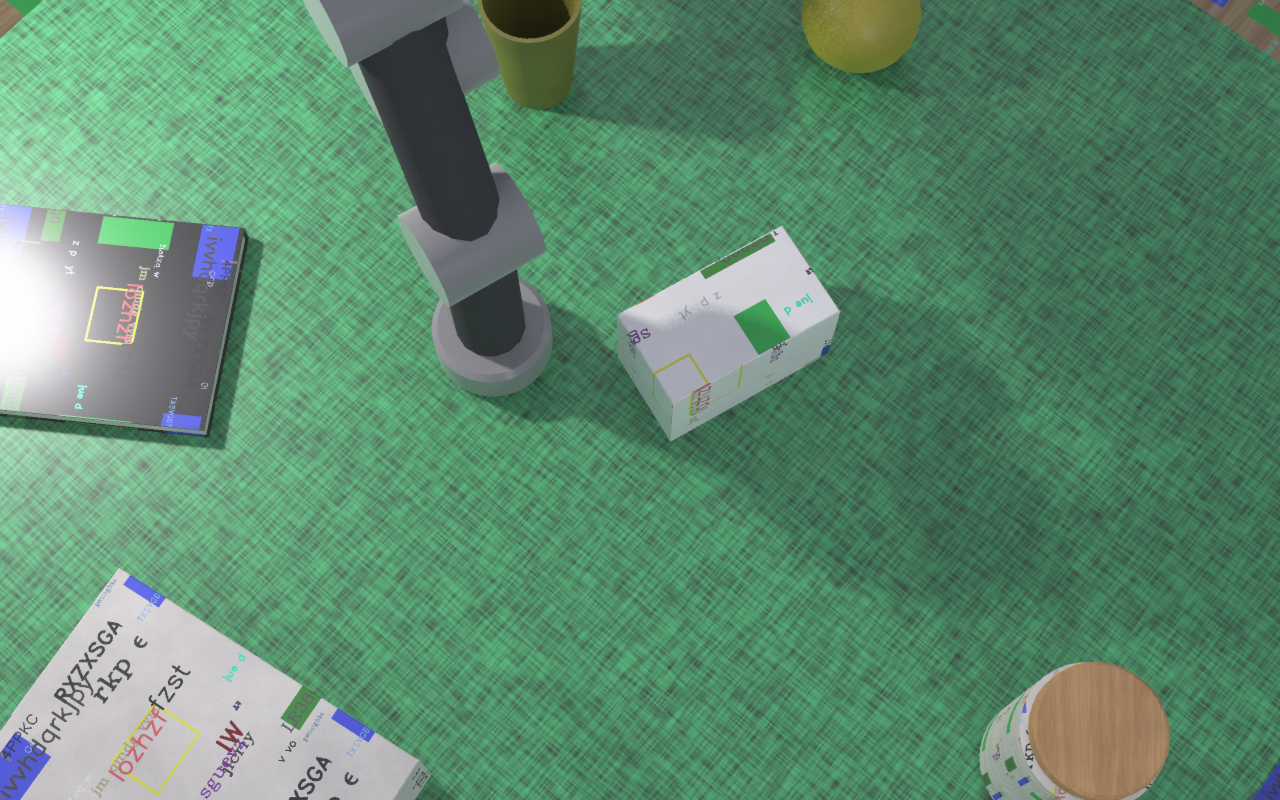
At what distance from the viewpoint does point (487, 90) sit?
3.925ft

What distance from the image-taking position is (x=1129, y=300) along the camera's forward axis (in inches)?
45.12

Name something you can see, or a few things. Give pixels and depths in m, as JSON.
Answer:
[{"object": "box", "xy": [726, 332], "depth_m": 1.057}]

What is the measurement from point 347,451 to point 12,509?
0.705 feet

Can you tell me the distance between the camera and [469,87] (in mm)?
890

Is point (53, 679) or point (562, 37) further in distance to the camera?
point (562, 37)

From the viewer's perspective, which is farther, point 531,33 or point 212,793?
point 531,33

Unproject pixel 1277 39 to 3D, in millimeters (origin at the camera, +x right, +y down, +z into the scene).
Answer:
(713, -403, 1922)

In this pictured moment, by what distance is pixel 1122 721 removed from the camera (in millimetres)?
914

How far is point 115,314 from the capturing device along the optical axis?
3.688ft

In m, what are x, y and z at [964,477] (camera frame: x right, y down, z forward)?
(0.209, 0.050, 1.105)

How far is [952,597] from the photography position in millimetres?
1079

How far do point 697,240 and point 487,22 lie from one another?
7.91 inches

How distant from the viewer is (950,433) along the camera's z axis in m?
1.11

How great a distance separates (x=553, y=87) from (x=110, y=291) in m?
0.32

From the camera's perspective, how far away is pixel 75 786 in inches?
38.52

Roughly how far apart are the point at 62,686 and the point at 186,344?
9.40 inches

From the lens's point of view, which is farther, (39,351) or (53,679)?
(39,351)
